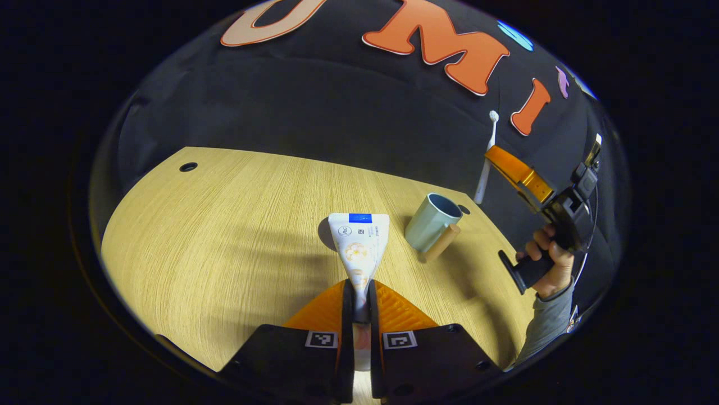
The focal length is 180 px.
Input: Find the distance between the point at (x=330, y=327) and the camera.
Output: 2.7 inches.
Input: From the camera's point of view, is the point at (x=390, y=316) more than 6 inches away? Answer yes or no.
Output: No
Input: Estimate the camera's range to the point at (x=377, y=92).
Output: Around 17.4 inches.
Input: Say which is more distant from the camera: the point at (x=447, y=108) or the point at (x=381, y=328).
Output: Farther: the point at (x=447, y=108)
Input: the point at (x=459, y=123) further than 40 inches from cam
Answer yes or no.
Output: No
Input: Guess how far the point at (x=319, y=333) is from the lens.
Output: It's about 2.3 inches away.
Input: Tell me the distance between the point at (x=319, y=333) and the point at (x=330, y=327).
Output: Looks like 0.4 inches.
